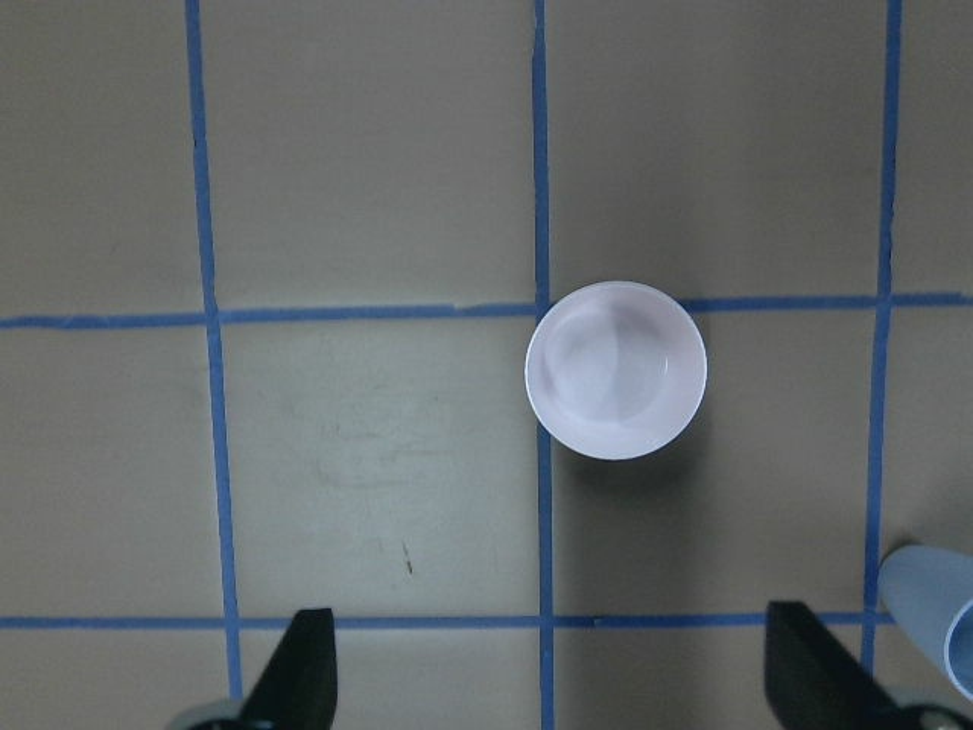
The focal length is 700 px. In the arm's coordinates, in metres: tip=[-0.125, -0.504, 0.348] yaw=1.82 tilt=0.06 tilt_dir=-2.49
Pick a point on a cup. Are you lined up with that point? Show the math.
Cup: at (923, 581)
Where the gripper would land: (523, 419)
Offset right in the picture ≈ 0.259 m
Offset up in the picture ≈ -0.104 m
Picture right, in the arm's axes = (cos(yaw), sin(yaw)) = (cos(1.82), sin(1.82)) = (-0.247, 0.969)
Picture up, in the arm's axes = (-sin(yaw), cos(yaw)) = (-0.969, -0.247)
Move = offset right × picture right + offset up × picture up = 0.259 × (-0.247, 0.969) + (-0.104) × (-0.969, -0.247) = (0.037, 0.277) m
Target = tip + move = (-0.125, -0.504) + (0.037, 0.277) = (-0.088, -0.227) m
Distance to move = √(0.037² + 0.277²) = 0.279 m
Lined up (within 0.02 m)? 0.279 ≥ 0.02, so no
